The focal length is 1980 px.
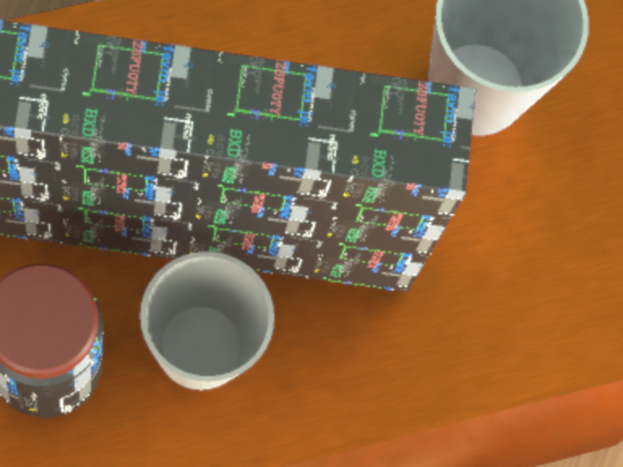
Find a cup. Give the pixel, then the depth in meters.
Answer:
[206, 318], 1.201 meters

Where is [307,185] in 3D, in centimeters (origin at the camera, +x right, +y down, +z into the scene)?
(-0.2, -2.5, 104.9)

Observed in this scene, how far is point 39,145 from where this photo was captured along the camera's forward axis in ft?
3.396

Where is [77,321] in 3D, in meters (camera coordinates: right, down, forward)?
(-0.128, 0.048, 1.078)

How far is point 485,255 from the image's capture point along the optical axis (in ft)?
4.053

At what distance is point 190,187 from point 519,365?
0.263m

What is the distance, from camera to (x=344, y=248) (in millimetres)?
1151

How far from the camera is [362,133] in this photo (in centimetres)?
103.5

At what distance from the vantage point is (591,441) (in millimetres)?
1492

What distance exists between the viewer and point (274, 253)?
1.176m

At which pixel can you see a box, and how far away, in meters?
[189,151], 1.022 meters

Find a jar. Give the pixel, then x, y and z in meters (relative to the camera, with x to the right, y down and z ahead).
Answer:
(42, 339), at (-0.146, 0.058, 1.073)

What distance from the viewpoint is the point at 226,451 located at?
3.881ft

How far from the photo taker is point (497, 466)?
1477 mm
